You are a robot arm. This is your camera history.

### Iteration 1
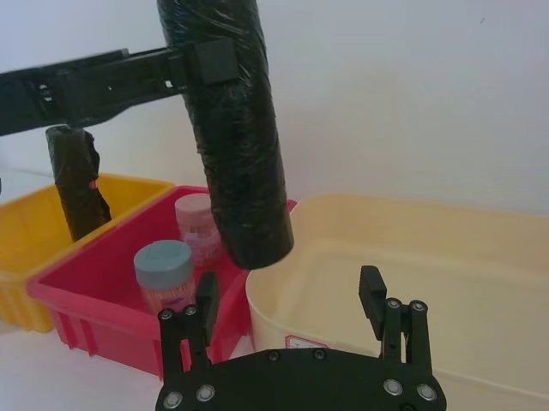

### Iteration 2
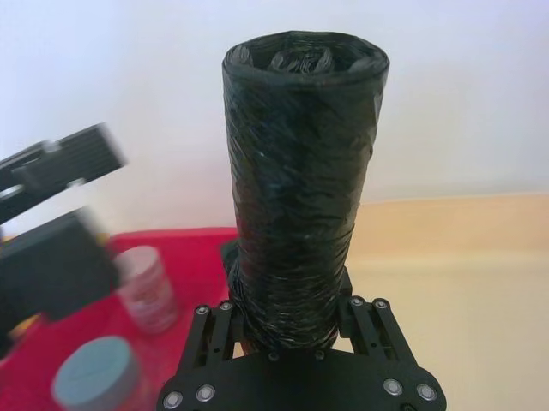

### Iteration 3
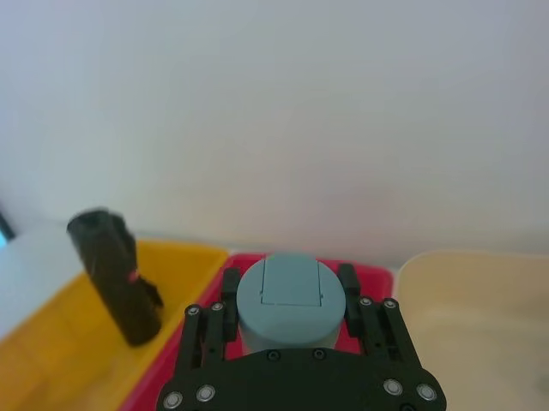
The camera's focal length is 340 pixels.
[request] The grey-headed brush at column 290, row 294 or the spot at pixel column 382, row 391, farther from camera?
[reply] The grey-headed brush at column 290, row 294
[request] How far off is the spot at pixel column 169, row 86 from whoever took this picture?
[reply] 42.3 cm
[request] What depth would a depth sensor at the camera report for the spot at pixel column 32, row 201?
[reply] 69.9 cm
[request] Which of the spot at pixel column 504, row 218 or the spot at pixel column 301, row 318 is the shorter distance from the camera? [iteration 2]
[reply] The spot at pixel column 301, row 318
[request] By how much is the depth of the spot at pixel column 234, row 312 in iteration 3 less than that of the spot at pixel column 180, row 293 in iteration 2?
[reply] 25.3 cm
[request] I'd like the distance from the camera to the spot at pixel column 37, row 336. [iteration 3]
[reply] 36.0 cm
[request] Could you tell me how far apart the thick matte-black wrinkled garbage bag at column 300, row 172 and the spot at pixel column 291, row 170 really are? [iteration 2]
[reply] 0.2 cm
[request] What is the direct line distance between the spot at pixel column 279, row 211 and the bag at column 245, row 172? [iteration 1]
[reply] 3.4 cm
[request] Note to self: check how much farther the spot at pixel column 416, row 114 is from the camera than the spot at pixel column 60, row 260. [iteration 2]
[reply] 27.2 cm
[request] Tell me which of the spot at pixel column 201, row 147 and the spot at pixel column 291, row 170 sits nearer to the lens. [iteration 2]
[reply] The spot at pixel column 291, row 170
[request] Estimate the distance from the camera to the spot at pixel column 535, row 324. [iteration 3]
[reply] 33.0 cm
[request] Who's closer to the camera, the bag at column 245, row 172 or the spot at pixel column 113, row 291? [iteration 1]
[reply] The bag at column 245, row 172
